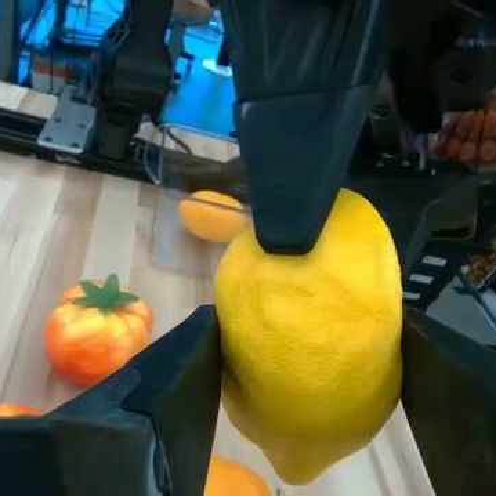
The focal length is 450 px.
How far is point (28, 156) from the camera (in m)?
0.541
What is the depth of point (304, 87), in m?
0.100
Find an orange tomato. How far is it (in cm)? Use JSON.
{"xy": [98, 332], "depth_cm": 31.3}
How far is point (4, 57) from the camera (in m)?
1.564
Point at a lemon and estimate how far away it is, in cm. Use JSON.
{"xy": [307, 307], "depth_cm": 9.3}
